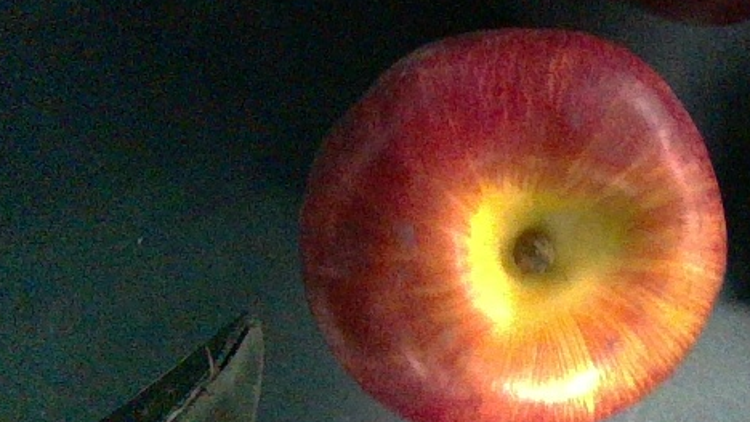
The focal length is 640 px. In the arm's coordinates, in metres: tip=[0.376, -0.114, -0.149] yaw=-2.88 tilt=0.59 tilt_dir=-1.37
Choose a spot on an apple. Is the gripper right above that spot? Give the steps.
Apple: pixel (513, 235)
Where the gripper would land: (520, 339)
Offset right in the image ≈ -0.001 m
Offset up in the image ≈ 0.017 m
Image right, in the arm's axes = (cos(yaw), sin(yaw)) = (cos(-2.88), sin(-2.88)) = (-0.966, -0.259)
Image up, in the arm's axes = (-sin(yaw), cos(yaw)) = (0.259, -0.966)
Move = offset right · image right + offset up · image up = -0.001 · (-0.966, -0.259) + 0.017 · (0.259, -0.966) = (0.005, -0.016) m
New position = tip + move = (0.376, -0.114) + (0.005, -0.016) = (0.381, -0.130) m
Distance to move = √(0.005² + (-0.016)²) = 0.017 m
Lined up (within 0.02 m)? 0.017 < 0.02, so yes
